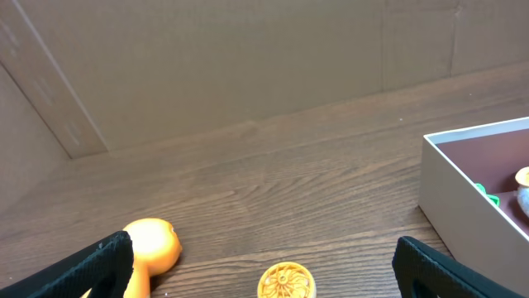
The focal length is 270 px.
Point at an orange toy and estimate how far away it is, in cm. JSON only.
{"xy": [157, 247], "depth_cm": 28.2}
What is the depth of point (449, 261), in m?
0.072
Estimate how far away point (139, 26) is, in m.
0.507
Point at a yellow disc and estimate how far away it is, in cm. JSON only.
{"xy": [287, 280], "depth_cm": 23.8}
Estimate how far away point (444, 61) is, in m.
0.556
